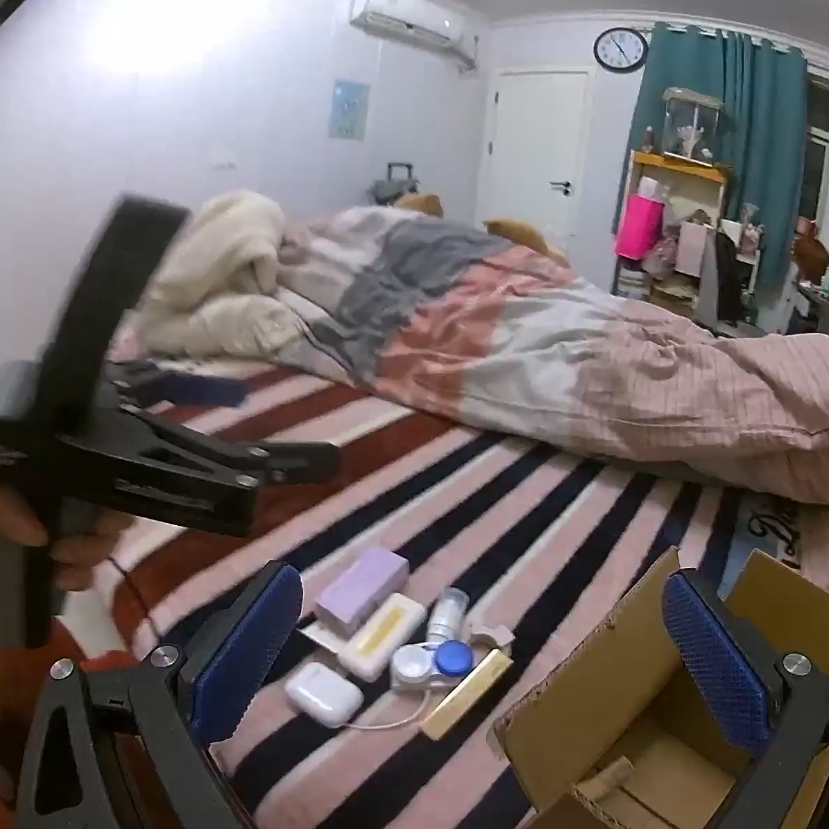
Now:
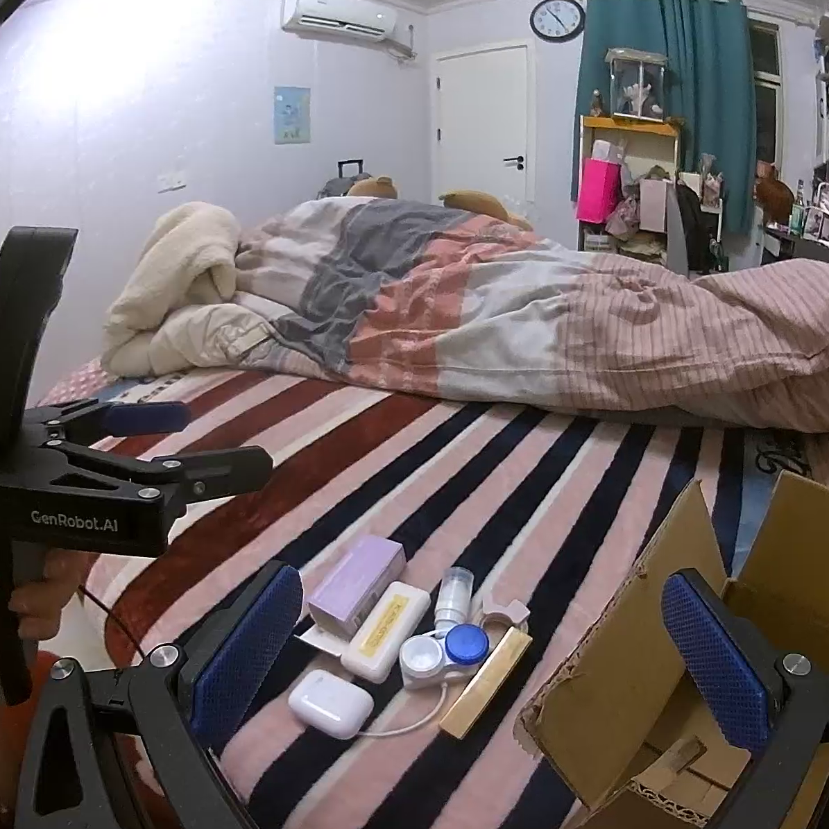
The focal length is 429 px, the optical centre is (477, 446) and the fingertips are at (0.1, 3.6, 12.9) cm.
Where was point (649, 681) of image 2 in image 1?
[606, 714]
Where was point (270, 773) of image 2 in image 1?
[260, 748]
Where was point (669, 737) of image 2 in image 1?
[610, 761]
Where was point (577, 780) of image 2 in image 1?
[533, 788]
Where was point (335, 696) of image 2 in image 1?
[328, 689]
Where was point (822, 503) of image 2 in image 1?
[784, 581]
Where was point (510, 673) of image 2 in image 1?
[488, 689]
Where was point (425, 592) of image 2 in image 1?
[422, 606]
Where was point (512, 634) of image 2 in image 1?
[495, 655]
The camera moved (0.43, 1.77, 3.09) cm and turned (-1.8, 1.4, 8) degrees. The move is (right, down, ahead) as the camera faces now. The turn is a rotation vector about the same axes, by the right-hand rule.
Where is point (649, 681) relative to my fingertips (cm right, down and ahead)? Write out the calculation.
Same point in image 1: (606, 714)
Lens distortion: too large to triangulate
Depth by eye ≈ 15.0 cm
Right of the camera ≈ 7.2 cm
Down from the camera ≈ 9.9 cm
Offset = (right, down, depth) - fingertips = (7.2, 9.9, 15.0) - (0.1, 3.6, 12.9) = (7.1, 6.3, 2.1) cm
Between the fingers? no
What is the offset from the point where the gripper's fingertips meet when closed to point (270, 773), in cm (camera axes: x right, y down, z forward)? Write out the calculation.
Same point in image 1: (260, 748)
Lens distortion: too large to triangulate
Depth by eye ≈ 19.1 cm
Right of the camera ≈ -13.3 cm
Down from the camera ≈ 21.0 cm
Offset = (right, down, depth) - fingertips = (-13.3, 21.0, 19.1) - (0.1, 3.6, 12.9) = (-13.4, 17.4, 6.2) cm
Between the fingers? no
